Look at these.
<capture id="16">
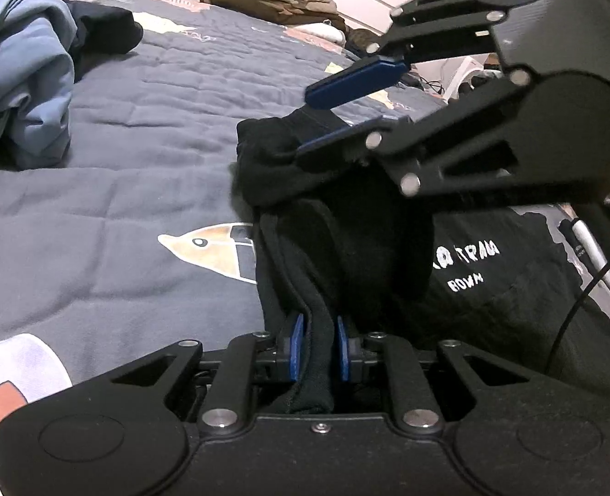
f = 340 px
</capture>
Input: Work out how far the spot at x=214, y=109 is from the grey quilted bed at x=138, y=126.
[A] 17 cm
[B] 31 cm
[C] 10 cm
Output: C
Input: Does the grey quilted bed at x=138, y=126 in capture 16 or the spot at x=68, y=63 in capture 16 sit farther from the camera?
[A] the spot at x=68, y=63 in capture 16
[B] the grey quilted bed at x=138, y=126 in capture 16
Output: B
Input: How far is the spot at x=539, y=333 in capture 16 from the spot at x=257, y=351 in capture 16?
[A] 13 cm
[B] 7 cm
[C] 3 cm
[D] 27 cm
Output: D
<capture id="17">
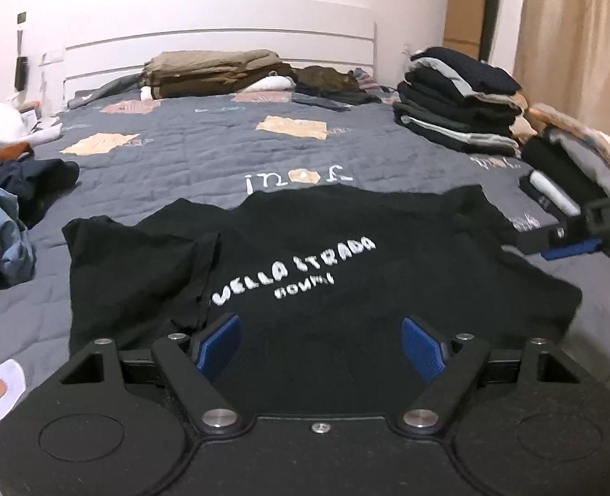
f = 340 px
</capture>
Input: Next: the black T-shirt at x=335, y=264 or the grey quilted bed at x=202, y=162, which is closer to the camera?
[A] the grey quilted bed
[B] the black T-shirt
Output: B
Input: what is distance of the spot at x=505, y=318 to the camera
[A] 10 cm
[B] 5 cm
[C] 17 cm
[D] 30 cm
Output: D
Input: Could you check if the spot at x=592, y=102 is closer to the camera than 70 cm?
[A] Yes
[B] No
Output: B
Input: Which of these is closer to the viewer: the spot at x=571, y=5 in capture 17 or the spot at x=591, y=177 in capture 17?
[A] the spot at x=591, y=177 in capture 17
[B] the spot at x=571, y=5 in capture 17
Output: A
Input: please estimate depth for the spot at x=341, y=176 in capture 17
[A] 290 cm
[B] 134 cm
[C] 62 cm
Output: C
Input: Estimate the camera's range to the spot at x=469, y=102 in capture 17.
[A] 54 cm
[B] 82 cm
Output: B
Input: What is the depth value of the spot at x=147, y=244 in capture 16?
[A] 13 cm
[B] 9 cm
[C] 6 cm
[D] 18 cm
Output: D
